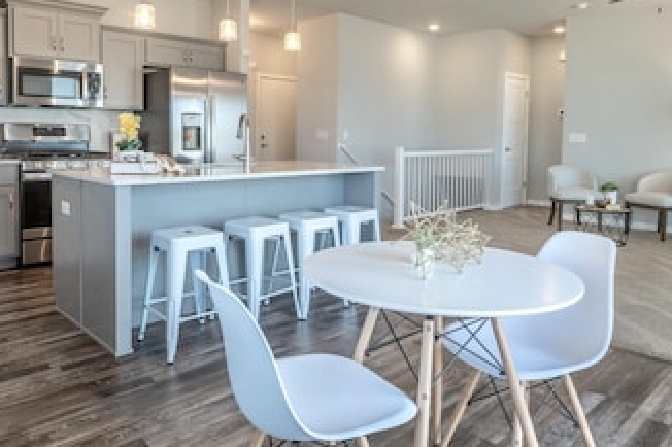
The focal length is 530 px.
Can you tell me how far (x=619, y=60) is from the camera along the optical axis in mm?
6649

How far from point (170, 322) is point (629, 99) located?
633 centimetres

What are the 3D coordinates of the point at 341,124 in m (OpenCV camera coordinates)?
(0.06, -1.33, 6.80)

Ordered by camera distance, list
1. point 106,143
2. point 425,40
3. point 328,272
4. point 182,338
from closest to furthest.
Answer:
point 328,272, point 182,338, point 106,143, point 425,40

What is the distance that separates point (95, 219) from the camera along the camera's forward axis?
2.96m

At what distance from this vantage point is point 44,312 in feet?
11.5

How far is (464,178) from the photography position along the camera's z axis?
25.6ft

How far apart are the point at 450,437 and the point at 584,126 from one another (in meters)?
6.06

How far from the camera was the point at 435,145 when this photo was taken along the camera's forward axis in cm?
847

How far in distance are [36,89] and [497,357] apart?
4.37 m

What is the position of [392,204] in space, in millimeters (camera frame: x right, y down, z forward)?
(729, -296, 7012)

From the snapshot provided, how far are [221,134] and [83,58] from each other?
4.94 feet

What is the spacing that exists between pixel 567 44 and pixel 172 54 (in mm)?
5158

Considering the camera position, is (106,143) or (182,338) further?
(106,143)

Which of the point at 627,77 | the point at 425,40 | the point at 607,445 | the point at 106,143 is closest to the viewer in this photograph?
the point at 607,445

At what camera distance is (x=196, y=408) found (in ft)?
7.96

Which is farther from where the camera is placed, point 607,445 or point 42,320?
point 42,320

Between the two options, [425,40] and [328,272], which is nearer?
[328,272]

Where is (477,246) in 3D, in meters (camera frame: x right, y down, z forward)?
(0.49, 0.06, 1.90)

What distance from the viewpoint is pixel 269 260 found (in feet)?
12.7

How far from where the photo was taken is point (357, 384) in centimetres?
162

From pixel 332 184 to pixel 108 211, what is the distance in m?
1.91

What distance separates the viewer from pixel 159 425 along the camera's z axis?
90.3 inches
